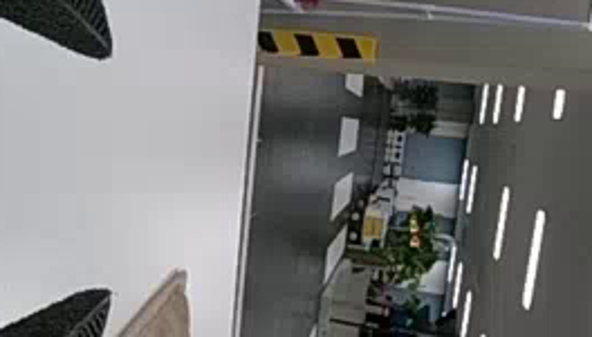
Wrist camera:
the spot at pixel (x=366, y=205) distance from viewpoint: 10.27 meters
closest to lens, the spot at pixel (x=310, y=185) or the spot at pixel (x=386, y=180): the spot at pixel (x=310, y=185)
range to the spot at pixel (x=550, y=3): 1.90 meters
